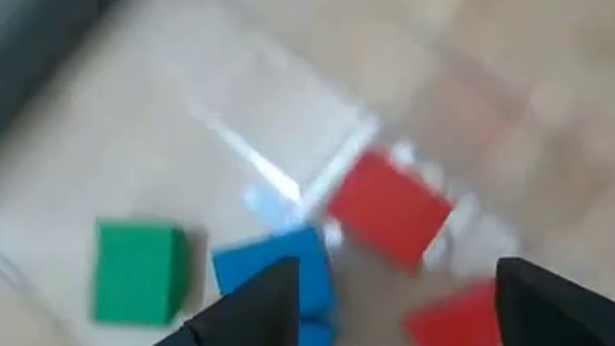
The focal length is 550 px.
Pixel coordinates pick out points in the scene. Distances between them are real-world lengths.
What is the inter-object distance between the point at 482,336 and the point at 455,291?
0.031m

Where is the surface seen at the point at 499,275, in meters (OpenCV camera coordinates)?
(0.036, 0.019, 0.100)

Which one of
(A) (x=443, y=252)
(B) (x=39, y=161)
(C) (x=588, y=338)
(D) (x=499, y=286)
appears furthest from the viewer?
(B) (x=39, y=161)

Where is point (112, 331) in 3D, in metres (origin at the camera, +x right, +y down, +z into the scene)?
(-0.076, 0.062, 0.217)

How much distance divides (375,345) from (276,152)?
8.4 cm

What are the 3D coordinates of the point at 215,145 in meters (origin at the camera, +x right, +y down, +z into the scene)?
(-0.036, -0.011, 0.223)

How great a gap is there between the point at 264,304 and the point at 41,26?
0.189 meters

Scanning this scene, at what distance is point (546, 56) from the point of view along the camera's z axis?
8.42 inches

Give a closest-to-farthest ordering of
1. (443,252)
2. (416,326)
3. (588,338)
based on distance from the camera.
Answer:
(588,338), (416,326), (443,252)

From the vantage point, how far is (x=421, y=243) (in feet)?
0.613

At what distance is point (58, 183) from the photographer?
0.229 metres

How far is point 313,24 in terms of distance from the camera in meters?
0.227

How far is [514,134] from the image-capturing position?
0.210 m

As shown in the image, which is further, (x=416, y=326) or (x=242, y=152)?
(x=242, y=152)

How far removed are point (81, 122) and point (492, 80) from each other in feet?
0.549

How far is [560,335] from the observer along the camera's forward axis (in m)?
0.076

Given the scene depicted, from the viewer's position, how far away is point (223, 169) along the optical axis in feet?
0.727

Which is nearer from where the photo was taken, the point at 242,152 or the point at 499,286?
the point at 499,286

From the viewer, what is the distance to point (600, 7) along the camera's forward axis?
215mm

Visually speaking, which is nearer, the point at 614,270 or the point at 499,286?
the point at 499,286

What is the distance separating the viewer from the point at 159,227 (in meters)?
0.199
